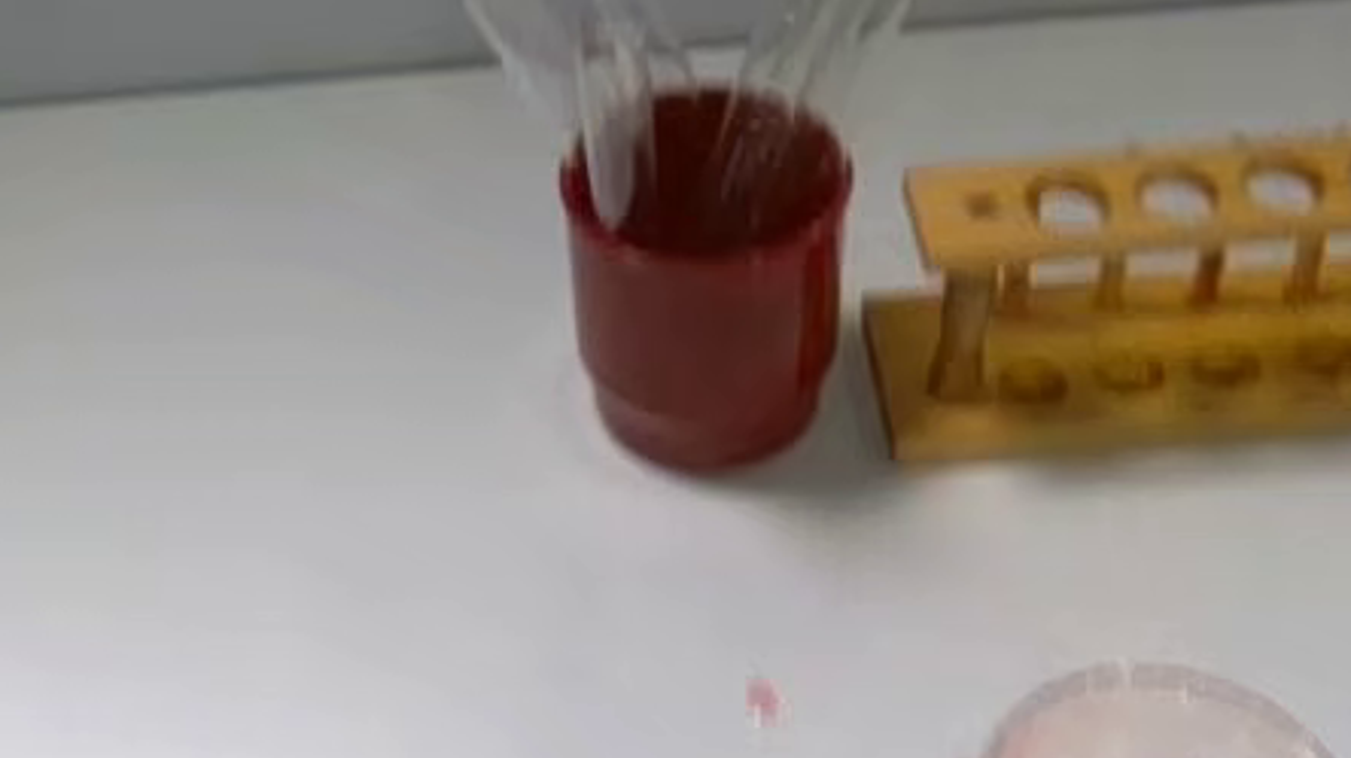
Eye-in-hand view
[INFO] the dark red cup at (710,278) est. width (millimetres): 74
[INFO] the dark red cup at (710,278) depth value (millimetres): 529
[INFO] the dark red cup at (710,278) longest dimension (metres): 0.111
